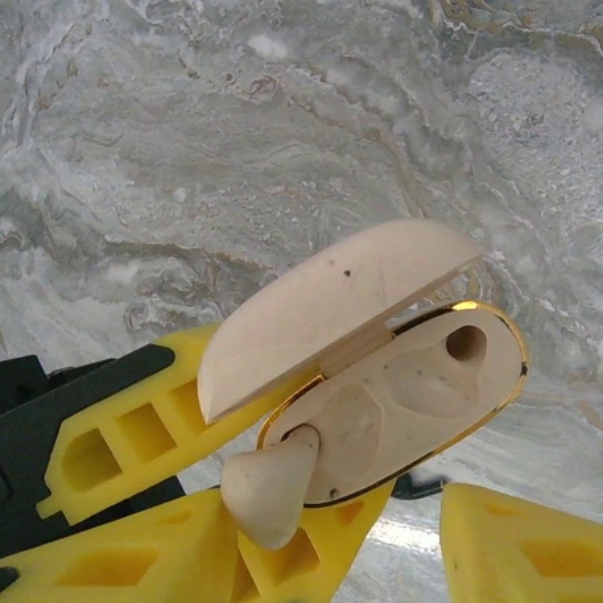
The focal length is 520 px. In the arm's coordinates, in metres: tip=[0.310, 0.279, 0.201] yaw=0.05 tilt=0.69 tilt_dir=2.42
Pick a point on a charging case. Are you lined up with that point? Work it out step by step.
Charging case: at (418, 383)
Spot straight below the gripper: (340, 512)
Gap right in the image ≈ 0.011 m
Gap up in the image ≈ 0.022 m
Image right, in the arm's axes = (cos(yaw), sin(yaw)) = (cos(0.05), sin(0.05)) = (0.999, 0.050)
Image up, in the arm's axes = (-sin(yaw), cos(yaw)) = (-0.050, 0.999)
Move = gap right × image right + gap up × image up = 0.011 × (0.999, 0.050) + 0.022 × (-0.050, 0.999) = (0.010, 0.023) m
New position = tip + move = (0.310, 0.279) + (0.010, 0.023) = (0.320, 0.302) m
Length of the move = √(0.010² + 0.023²) = 0.025 m
Lined up (within 0.02 m)? 0.025 ≥ 0.02, so no
